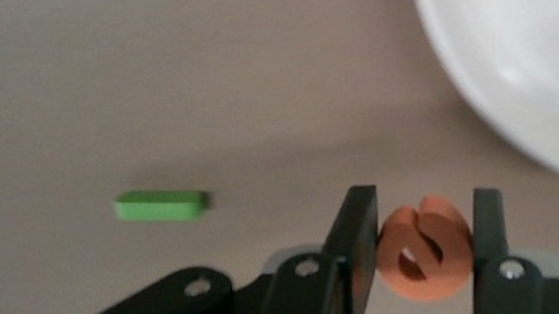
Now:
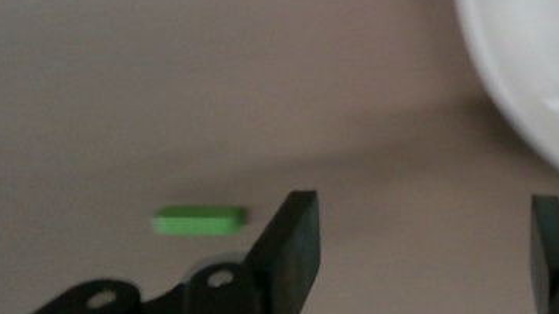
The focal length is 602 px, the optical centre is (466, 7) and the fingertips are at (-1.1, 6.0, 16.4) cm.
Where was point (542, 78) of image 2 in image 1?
[502, 59]
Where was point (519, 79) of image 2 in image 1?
[477, 61]
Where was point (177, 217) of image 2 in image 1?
[137, 202]
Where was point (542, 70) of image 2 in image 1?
[502, 50]
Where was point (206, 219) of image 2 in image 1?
[167, 204]
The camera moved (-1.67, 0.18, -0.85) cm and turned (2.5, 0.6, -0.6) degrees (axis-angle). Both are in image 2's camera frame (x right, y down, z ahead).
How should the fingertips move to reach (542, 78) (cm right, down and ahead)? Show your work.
Match in image 1: (502, 59)
Lens distortion: small
With the camera's turn undone = (502, 59) rotated by (-2.5, -0.6, 0.6) degrees = (495, 86)
Disparity in x = 495 - 542 = -47 px
Pixels from centre = 495 - 466 = 29 px
Depth = (focal length * move right - pixels from centre * move ahead) / disparity = (602 * (-1.67) - 29 * (-0.85)) / (-47) = (-1005.34 - (-24.65)) / (-47) = -980.69 / (-47) = 20.9 cm
Right of the camera = (x - centre x) * depth / focal length = (542 - 466) * 20.9 / 602 = 2.6 cm
Down from the camera = (y - centre y) * depth / focal length = (78 - 7) * 20.9 / 602 = 2.5 cm
Offset = (right, down, depth) - fingertips = (2.6, 2.5, 20.9) - (-1.1, 6.0, 16.4) = (3.7, -3.5, 4.5) cm
Between the fingers? no
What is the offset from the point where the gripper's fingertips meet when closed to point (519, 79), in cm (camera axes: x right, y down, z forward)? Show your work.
Match in image 1: (477, 61)
Lens distortion: small
With the camera's turn undone = (477, 61) rotated by (-2.5, -0.6, 0.6) degrees = (470, 88)
Disparity in x = 470 - 519 = -49 px
Pixels from centre = 470 - 466 = 4 px
Depth = (focal length * move right - pixels from centre * move ahead) / disparity = (602 * (-1.67) - 4 * (-0.85)) / (-49) = (-1005.34 - (-3.4)) / (-49) = -1001.94 / (-49) = 20.4 cm
Right of the camera = (x - centre x) * depth / focal length = (519 - 466) * 20.4 / 602 = 1.8 cm
Down from the camera = (y - centre y) * depth / focal length = (79 - 7) * 20.4 / 602 = 2.4 cm
Offset = (right, down, depth) - fingertips = (1.8, 2.4, 20.4) - (-1.1, 6.0, 16.4) = (2.9, -3.6, 4.0) cm
Between the fingers? no
